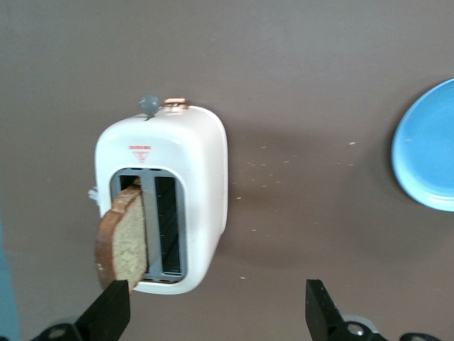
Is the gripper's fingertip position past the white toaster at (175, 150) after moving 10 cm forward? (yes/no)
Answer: no
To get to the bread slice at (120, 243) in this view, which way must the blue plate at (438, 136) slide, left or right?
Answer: left
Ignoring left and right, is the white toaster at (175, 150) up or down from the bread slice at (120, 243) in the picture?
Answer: up
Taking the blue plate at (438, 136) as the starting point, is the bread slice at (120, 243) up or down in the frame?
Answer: down
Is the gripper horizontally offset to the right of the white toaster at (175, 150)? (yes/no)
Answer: yes
